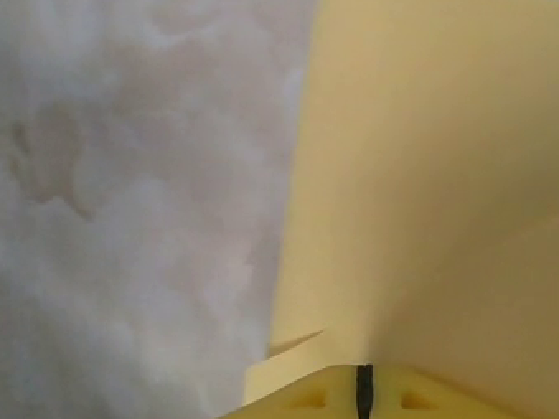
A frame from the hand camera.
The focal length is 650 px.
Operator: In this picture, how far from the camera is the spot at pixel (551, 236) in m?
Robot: 0.07 m
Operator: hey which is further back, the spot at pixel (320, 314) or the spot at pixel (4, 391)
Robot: the spot at pixel (4, 391)
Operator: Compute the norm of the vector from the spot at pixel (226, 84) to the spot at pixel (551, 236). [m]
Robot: 0.06 m
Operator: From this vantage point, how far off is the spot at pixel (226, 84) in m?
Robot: 0.11 m
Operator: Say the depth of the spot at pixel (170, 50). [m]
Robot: 0.12 m
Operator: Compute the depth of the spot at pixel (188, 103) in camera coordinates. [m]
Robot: 0.12 m
